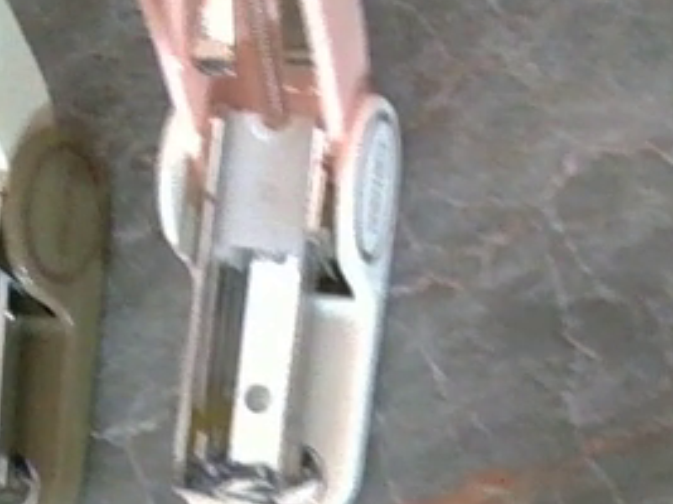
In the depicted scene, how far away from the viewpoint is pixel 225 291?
136 millimetres

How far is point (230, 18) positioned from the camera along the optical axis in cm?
12.3

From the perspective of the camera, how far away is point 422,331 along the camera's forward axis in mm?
147

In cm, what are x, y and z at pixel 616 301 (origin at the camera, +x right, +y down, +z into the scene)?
(4.1, 0.7, 14.0)

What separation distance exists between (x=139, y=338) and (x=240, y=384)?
2.9cm

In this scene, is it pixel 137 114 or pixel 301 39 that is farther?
pixel 137 114

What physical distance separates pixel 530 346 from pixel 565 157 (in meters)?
0.028

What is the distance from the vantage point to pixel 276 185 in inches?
5.25

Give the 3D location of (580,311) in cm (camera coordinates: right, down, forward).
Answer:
(3.6, 0.9, 14.2)

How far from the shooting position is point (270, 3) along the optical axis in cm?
11.9

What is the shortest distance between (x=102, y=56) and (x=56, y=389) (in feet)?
0.179

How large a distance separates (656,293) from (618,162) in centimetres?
2.0

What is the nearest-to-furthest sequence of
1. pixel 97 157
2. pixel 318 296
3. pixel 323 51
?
pixel 323 51, pixel 318 296, pixel 97 157

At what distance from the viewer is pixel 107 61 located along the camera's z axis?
0.540 ft

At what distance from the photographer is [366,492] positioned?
14.7 cm

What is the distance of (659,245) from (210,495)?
7.3cm

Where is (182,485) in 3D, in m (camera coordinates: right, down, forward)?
(-0.021, 0.033, 0.138)

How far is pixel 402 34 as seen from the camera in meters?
0.152

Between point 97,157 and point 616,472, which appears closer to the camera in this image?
point 616,472

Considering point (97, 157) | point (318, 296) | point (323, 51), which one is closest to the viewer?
point (323, 51)

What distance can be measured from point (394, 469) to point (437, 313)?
0.080ft

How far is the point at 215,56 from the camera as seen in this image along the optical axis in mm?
127
